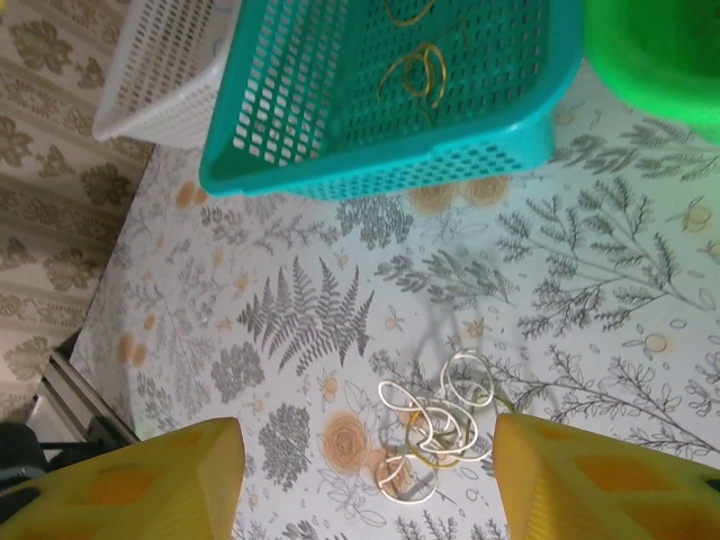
(1) Depth of point 386,426 from the viewer (centimetres)? Just the number.
Solution: 29.4
(2) Please compare point 579,153 and point 226,138 and say which is nearer to the camera.
Solution: point 579,153
(3) Is the distance from the camera to point 518,480 smaller than the distance from the camera to point 365,405? (Y/N)
Solution: Y
